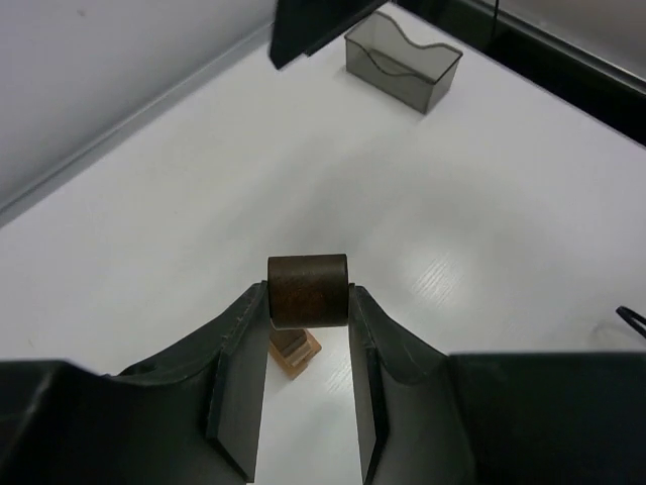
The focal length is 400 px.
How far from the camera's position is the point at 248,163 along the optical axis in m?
0.571

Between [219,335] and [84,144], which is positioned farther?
[84,144]

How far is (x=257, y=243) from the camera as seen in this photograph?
51.5cm

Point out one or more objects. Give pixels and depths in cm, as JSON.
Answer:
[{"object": "bin", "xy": [404, 62], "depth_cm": 63.1}, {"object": "dark brown wood block", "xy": [308, 291], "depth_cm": 14.6}, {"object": "tower", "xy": [296, 351], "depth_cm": 38.8}]

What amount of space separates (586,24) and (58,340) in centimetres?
96.8

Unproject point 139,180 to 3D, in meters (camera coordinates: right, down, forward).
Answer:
(-0.270, -0.090, 0.568)

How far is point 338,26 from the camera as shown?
231mm

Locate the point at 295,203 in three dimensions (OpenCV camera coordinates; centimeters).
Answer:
(-4.3, -5.3, 53.9)

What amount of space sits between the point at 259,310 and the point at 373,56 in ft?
1.897

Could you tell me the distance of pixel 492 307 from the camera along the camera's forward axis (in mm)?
465

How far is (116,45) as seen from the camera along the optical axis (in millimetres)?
577

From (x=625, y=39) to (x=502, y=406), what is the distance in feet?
2.924

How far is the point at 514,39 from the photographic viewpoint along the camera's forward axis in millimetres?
796

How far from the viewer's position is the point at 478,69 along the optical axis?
0.631 metres

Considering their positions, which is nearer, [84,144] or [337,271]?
[337,271]

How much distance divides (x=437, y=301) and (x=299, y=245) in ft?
0.607

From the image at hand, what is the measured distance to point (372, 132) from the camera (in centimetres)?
58.5

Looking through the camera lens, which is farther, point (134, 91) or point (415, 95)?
point (134, 91)
